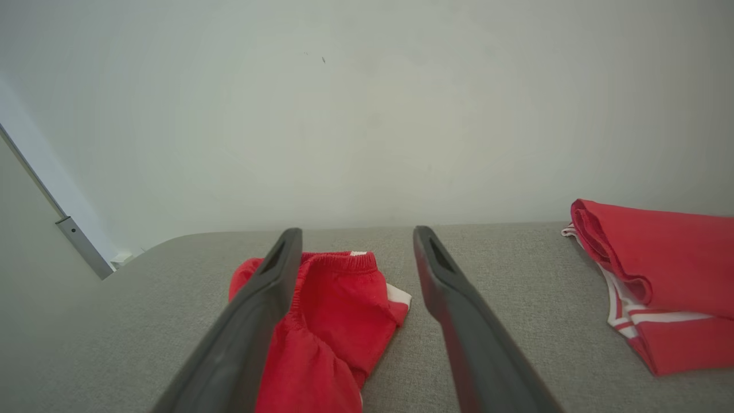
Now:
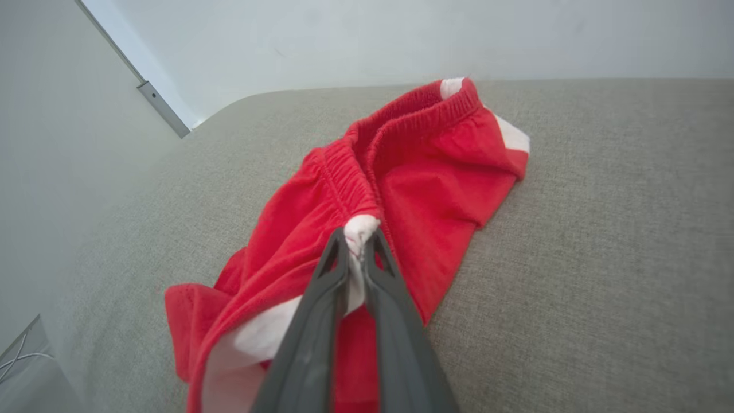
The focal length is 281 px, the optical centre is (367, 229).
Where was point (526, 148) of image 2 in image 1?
[406, 301]
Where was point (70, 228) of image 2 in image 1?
out of view
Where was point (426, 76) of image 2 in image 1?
[342, 218]
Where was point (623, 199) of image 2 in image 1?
hidden
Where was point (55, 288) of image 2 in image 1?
out of view
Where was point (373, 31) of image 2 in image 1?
[295, 186]
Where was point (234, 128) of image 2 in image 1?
[157, 276]
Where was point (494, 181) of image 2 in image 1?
[382, 333]
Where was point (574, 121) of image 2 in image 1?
hidden
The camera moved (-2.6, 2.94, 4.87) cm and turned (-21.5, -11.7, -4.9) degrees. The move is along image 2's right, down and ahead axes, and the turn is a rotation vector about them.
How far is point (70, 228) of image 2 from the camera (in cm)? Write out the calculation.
Match in image 1: out of view, so can't triangulate
Depth by eye ~ 74.4 cm
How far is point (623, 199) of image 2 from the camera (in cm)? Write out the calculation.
Match in image 1: hidden, so can't triangulate
Depth by eye ~ 15.2 cm
